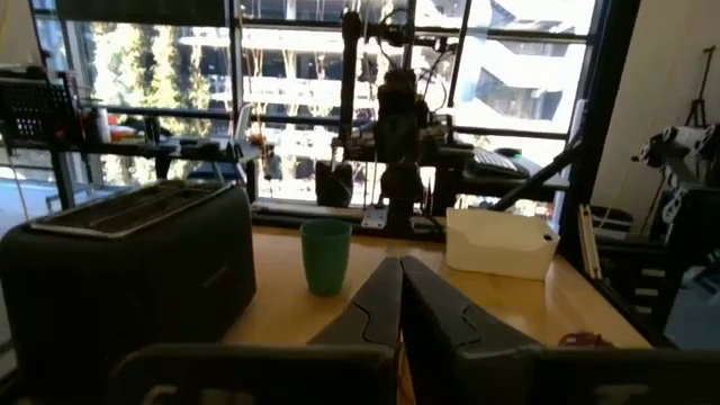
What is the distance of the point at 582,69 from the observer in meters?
3.239

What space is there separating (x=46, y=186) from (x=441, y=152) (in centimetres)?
371.9

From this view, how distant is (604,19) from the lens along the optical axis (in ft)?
2.113

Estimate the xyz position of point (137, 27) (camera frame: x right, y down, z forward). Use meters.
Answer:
(-2.150, -1.703, 3.434)

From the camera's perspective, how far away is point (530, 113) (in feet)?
11.163

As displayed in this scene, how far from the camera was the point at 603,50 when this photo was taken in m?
0.651

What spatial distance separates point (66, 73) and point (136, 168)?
1.640m

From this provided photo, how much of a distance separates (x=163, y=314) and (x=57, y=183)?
115.30 inches

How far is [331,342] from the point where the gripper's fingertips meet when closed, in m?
0.053

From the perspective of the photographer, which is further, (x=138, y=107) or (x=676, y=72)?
(x=138, y=107)

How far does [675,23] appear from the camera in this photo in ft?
9.028

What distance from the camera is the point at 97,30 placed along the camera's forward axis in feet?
11.281

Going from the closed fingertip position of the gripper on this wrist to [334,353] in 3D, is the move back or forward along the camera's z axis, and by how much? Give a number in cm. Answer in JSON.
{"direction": "back", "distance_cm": 7.5}

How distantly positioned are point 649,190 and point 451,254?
10.904ft

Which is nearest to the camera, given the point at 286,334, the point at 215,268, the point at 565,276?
the point at 215,268

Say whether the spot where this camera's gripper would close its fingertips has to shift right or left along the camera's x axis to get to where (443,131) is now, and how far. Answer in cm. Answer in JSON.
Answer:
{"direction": "right", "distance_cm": 12.2}

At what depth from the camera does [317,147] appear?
11.895ft

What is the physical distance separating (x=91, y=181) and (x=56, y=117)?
1807 mm

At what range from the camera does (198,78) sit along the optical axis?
3.527m

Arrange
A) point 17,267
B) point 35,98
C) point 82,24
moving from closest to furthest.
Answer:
point 17,267, point 35,98, point 82,24

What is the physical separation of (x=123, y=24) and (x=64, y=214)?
13.382 feet

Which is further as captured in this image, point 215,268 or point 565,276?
point 565,276

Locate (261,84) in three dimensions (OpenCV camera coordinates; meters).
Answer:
(-0.990, -1.180, 3.533)

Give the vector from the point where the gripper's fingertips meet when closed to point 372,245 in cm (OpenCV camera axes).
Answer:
(1.0, 6.3, 65.0)

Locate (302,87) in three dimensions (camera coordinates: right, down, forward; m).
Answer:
(-0.589, -1.143, 3.494)

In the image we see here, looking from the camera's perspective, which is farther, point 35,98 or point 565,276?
point 35,98

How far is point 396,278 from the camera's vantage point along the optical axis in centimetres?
8.7
